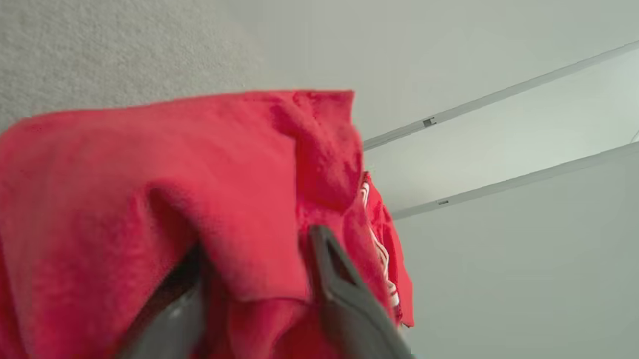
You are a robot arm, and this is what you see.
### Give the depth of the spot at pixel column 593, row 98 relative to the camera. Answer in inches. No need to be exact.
48 in

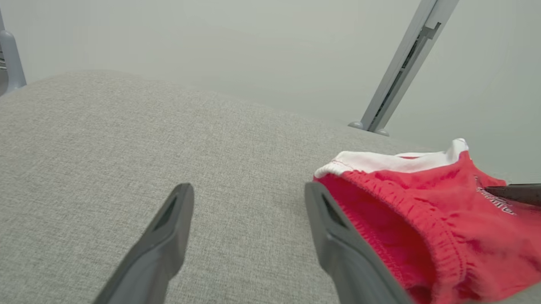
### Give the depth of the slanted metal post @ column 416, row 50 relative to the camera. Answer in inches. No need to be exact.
25 in

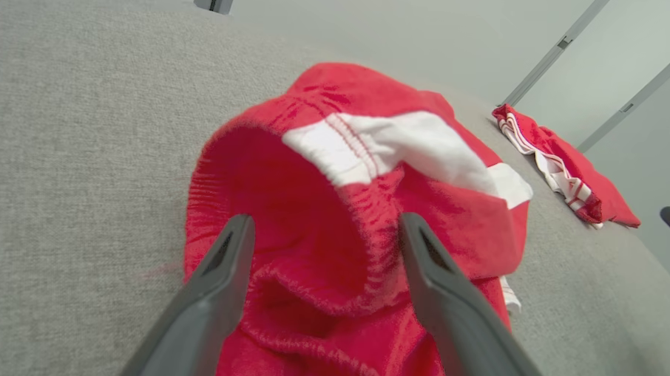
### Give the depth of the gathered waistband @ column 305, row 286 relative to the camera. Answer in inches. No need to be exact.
5 in

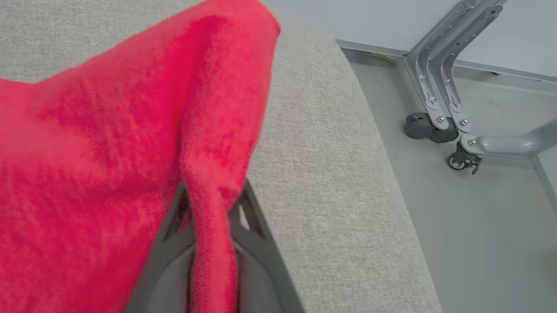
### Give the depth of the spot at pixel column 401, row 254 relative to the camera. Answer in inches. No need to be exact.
9 in

